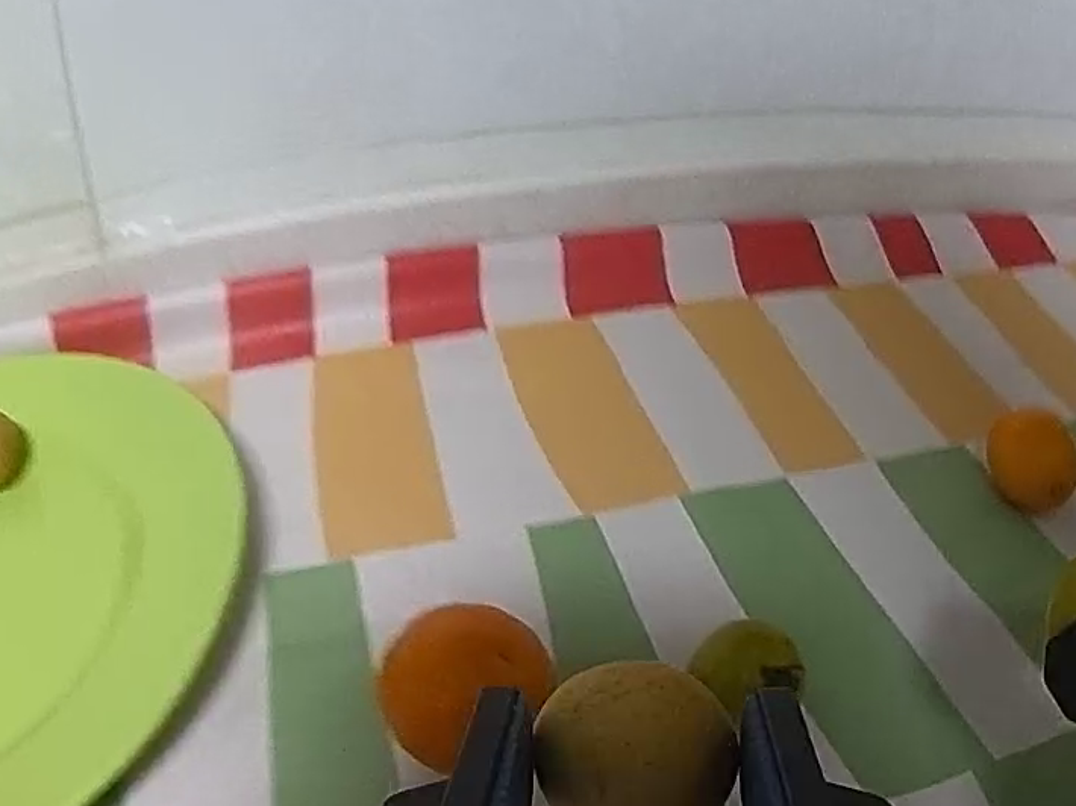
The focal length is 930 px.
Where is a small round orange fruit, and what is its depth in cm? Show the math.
Position in the image: (447, 655)
Opposite edges: (388, 724), (528, 626)
Apparent size = sqrt((528 - 388)**2 + (724 - 626)**2) = 171 px
Real size ~ 3.7 cm
Distance from the camera = focal length * real size / apparent size = 930 * 3.7 / 171 = 20.1 cm
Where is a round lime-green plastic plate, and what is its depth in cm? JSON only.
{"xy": [43, 621], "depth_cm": 22.2}
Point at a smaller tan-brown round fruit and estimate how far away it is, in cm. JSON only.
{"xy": [632, 744], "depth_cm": 11.4}
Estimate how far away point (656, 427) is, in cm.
30.9
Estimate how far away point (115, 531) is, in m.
0.25
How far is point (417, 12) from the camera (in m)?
0.31
